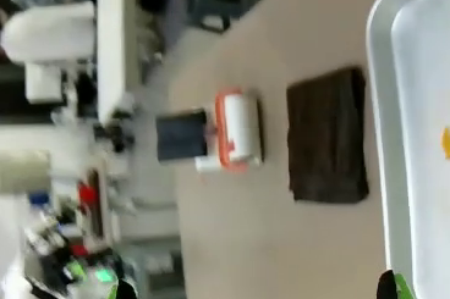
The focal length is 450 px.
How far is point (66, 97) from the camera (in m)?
4.681
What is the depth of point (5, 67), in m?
5.232
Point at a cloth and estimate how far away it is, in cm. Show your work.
Position in the image: (328, 172)
Edge pixels: (325, 76), (329, 202)
Size in pixels = √((329 - 325)² + (202 - 76)²) = 126 px
True size ≈ 16.5 cm
Distance = focal length × true size / size in pixels = 450 × 16.5 / 126 = 58.9 cm
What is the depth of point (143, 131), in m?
4.488
